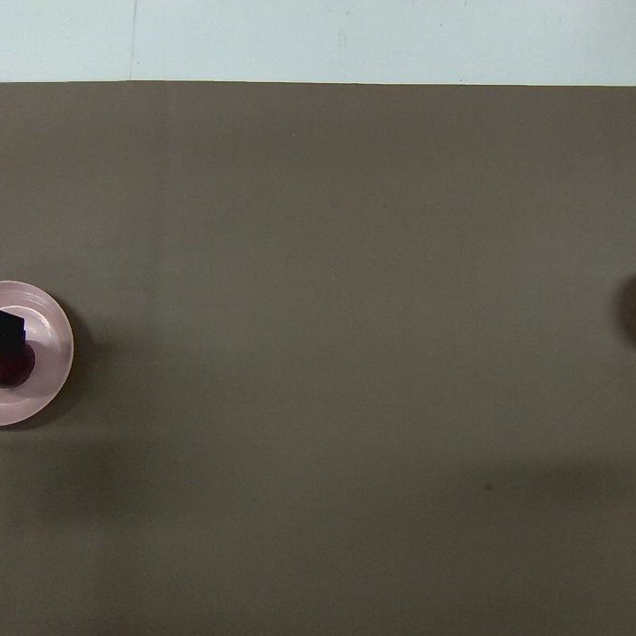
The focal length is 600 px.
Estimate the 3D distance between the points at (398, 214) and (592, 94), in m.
0.35
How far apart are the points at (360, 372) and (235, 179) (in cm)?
34.3
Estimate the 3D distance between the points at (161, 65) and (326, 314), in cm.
46.4
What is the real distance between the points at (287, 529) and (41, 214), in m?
0.58
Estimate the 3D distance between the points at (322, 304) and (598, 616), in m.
0.58
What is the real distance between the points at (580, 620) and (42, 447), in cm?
78.2
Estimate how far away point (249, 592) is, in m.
0.82
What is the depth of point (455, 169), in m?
0.92
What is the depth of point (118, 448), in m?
0.85
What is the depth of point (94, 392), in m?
0.85
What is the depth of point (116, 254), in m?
0.89
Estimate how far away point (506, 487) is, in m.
0.85
